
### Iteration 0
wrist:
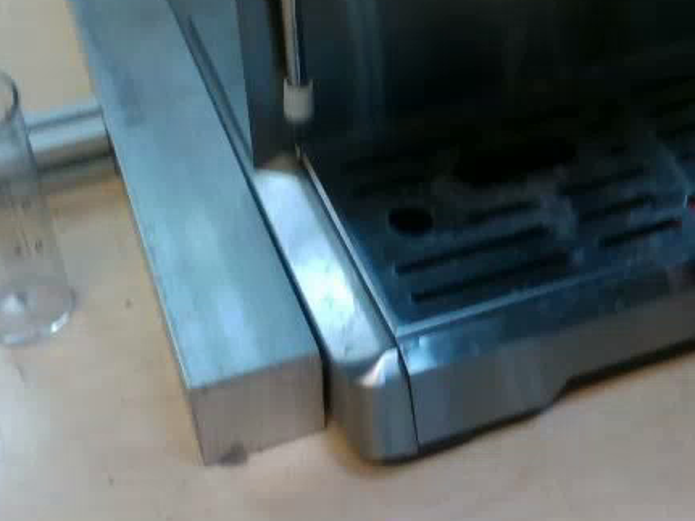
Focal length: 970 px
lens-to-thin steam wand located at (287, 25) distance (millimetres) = 380

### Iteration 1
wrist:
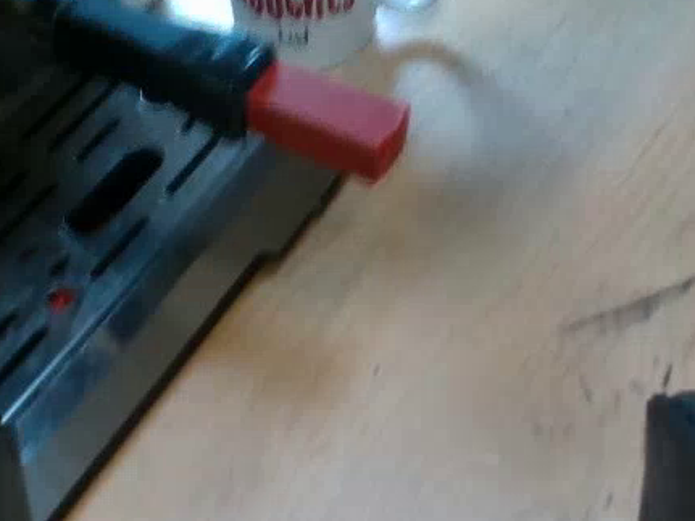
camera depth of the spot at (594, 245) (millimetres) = 446
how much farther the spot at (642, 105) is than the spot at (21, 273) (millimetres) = 126

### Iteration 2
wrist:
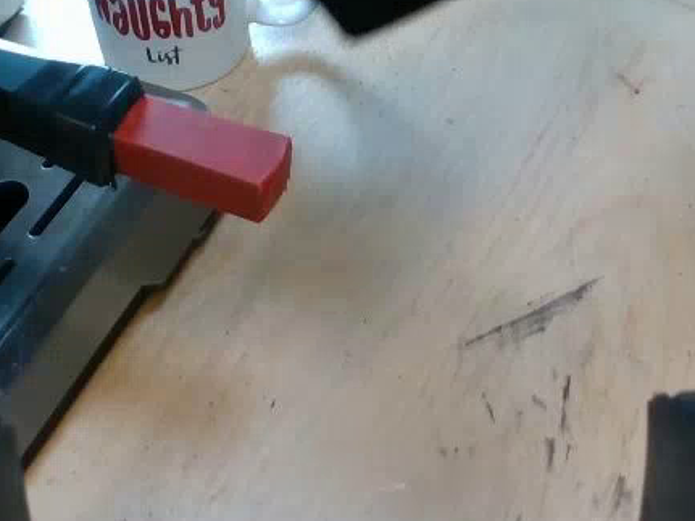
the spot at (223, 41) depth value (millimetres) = 499
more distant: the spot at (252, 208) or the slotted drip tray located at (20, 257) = slotted drip tray located at (20, 257)
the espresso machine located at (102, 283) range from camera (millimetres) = 370
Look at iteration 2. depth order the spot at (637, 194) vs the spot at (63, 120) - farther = spot at (637, 194)
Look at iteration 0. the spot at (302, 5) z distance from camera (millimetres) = 379
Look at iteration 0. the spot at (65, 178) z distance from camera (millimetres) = 500
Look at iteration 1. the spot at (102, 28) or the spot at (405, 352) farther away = spot at (405, 352)
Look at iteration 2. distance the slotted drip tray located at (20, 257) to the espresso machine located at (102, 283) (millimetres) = 31
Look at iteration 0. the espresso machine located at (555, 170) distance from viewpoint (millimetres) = 420
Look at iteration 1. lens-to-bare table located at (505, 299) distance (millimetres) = 430
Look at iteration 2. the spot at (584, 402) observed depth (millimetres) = 388
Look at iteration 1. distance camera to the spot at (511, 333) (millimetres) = 418
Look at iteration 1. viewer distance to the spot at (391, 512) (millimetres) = 368
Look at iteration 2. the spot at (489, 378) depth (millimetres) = 395
